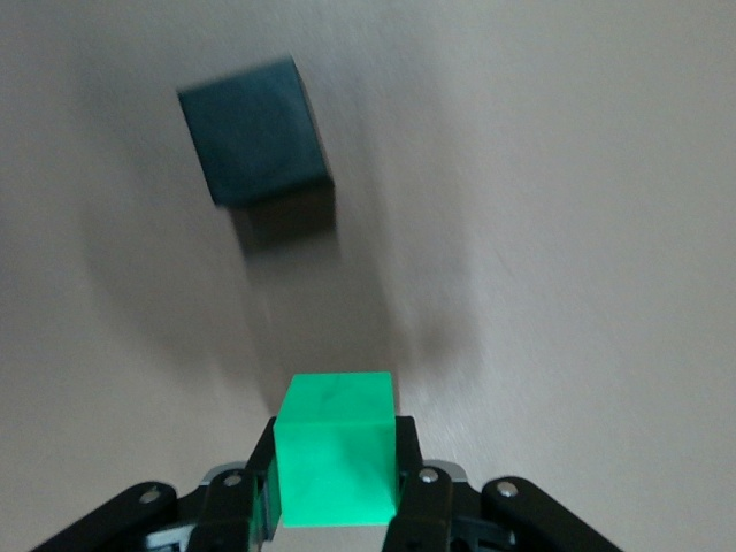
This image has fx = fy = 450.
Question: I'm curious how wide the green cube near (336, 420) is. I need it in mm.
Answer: About 33 millimeters

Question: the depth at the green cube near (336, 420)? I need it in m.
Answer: About 0.126 meters

